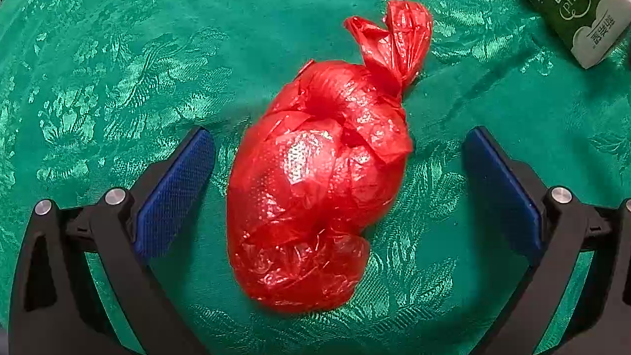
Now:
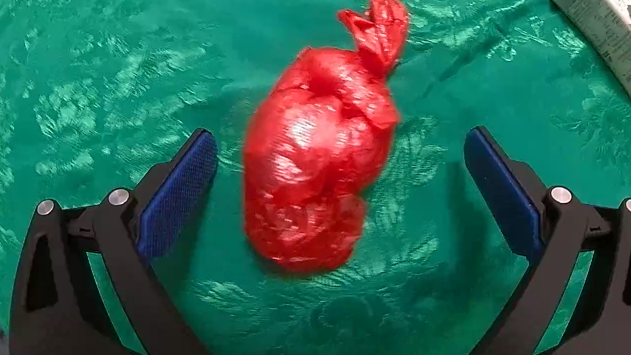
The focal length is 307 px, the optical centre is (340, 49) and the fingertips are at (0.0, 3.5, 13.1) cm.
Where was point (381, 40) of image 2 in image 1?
[398, 50]
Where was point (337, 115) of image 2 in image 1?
[336, 144]
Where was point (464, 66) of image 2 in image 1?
[496, 81]
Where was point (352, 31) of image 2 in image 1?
[359, 42]
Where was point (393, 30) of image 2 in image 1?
[413, 39]
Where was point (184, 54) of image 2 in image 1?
[186, 63]
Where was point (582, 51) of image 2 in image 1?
[625, 62]
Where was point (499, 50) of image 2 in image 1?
[535, 63]
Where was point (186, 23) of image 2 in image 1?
[191, 31]
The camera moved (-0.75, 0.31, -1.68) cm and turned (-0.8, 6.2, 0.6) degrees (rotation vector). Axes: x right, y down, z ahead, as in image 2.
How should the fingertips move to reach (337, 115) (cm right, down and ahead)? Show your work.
Same point in image 1: (336, 144)
Lens distortion: small
Without the rotation = (336, 144) rotated by (0.8, -6.2, -0.6) degrees = (304, 140)
Shift in x = 304 − 337 = -33 px
Pixels from centre = 304 − 340 = -36 px
Depth = (focal length × move right − pixels from centre × move ahead) ÷ shift = (307 × (-0.75) − (-36) × (-1.68)) ÷ (-33) = (-230.25 − 60.48) ÷ (-33) = -290.73 ÷ (-33) = 8.8 cm
Right of the camera = (x − centre x) × depth ÷ focal length = (337 − 340) × 8.8 ÷ 307 = -0.1 cm
Down from the camera = (y − centre y) × depth ÷ focal length = (115 − 49) × 8.8 ÷ 307 = 1.9 cm
From the fingertips = (right, down, depth) − fingertips = (-0.1, 1.9, 8.8) − (0.0, 3.5, 13.1) = (-0.1, -1.6, -4.3) cm
Would the fingertips close on that exact spot? no
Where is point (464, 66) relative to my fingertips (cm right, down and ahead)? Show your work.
Same point in image 1: (496, 81)
Lens distortion: too large to triangulate
Depth by eye ≈ 14.8 cm
Right of the camera ≈ 6.4 cm
Down from the camera ≈ 0.9 cm
From the fingertips = (right, down, depth) − fingertips = (6.4, 0.9, 14.8) − (0.0, 3.5, 13.1) = (6.4, -2.6, 1.7) cm
Would the fingertips close on that exact spot? no
